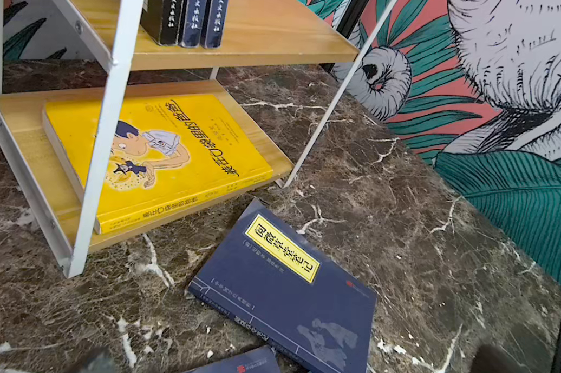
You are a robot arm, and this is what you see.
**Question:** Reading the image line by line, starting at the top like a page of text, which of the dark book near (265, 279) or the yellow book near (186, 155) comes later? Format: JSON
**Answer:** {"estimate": "the dark book"}

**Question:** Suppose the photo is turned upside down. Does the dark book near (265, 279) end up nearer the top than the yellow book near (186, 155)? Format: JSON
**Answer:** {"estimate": "yes"}

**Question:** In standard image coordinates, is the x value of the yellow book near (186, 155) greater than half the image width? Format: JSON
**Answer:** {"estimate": "no"}

